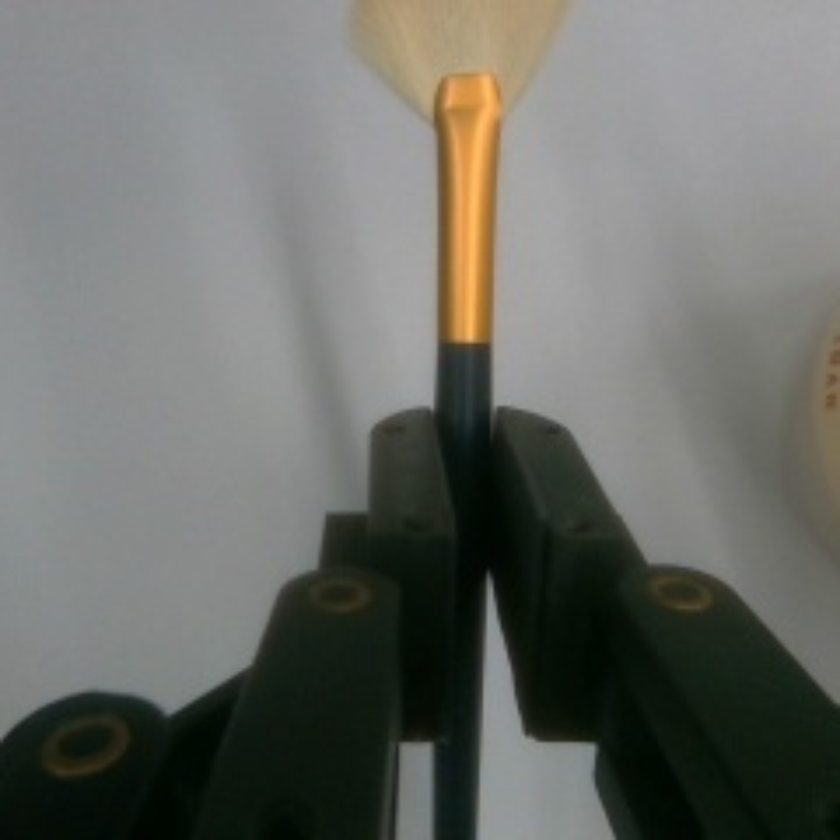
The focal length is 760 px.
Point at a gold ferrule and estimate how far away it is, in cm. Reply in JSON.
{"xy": [467, 106], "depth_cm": 8.6}
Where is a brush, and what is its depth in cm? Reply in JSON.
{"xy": [456, 50], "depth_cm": 8.6}
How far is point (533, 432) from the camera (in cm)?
8.9
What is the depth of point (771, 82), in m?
0.207
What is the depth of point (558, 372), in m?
0.189
